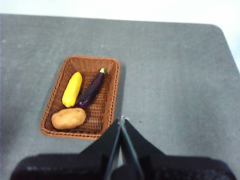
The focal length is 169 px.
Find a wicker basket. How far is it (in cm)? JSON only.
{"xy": [98, 112], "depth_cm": 53.2}
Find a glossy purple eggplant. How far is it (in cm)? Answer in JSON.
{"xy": [91, 89], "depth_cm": 52.9}
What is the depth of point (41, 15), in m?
0.802
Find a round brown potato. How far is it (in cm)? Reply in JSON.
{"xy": [68, 118], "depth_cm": 45.5}
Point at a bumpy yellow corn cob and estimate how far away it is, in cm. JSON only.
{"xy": [72, 89], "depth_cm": 52.2}
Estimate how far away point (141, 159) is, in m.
0.068
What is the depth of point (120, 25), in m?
0.787
